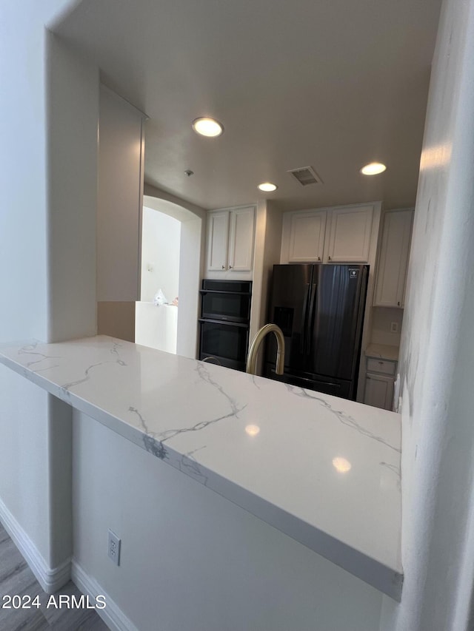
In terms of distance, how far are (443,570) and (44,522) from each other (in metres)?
1.50

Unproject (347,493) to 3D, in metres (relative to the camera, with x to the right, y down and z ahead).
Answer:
(0.17, 0.27, 0.42)

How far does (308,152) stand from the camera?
1.77m

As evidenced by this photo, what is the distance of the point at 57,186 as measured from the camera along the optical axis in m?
1.05

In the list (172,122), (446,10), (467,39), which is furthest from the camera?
(172,122)

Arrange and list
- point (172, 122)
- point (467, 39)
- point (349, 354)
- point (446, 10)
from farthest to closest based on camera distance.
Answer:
point (349, 354) > point (172, 122) > point (446, 10) > point (467, 39)

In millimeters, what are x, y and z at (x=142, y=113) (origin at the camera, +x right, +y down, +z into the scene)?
(-490, -1049, 1434)

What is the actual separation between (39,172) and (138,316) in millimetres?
3649

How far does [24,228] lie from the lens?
1.15 m

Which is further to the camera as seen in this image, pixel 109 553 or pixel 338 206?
pixel 338 206

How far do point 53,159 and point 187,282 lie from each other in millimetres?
2348

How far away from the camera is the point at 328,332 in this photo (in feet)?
8.43

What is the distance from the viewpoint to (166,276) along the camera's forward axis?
527cm

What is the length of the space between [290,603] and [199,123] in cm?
196

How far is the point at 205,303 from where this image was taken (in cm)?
324

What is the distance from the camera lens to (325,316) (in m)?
2.58

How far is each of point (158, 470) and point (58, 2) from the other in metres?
1.59

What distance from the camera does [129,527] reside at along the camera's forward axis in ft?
3.18

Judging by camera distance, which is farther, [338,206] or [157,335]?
[157,335]

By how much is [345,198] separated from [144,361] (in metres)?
2.45

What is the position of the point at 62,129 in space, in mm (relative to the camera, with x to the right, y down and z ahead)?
(-659, -705, 1043)

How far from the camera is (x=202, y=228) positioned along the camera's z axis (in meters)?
3.20

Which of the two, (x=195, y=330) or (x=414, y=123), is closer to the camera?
(x=414, y=123)
